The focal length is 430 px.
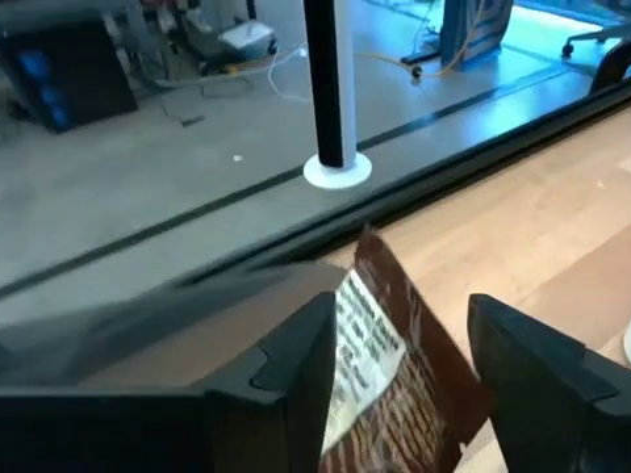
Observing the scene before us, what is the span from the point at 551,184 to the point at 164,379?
301mm

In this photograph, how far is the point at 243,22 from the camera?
10.118 ft

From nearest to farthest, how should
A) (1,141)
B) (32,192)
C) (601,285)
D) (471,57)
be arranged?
(601,285) < (32,192) < (1,141) < (471,57)

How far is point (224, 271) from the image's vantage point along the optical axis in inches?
10.53

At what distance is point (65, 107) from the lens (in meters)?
2.36

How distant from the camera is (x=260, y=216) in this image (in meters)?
1.71

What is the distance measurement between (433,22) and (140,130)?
2.32m

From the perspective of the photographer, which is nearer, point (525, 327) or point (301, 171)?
point (525, 327)

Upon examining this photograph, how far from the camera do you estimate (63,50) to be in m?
2.21

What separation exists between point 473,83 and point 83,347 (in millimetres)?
2716

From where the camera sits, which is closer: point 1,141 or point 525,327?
point 525,327

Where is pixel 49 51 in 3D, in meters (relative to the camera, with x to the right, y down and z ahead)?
(-1.286, -0.897, 2.187)

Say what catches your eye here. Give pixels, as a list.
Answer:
- packet (383,361)

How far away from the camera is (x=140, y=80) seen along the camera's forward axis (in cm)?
271.5

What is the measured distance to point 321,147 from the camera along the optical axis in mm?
1828

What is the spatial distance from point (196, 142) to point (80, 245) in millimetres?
769

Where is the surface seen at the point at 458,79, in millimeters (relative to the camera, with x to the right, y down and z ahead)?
(888, -979, 2583)

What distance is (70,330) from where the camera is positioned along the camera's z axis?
24.1cm
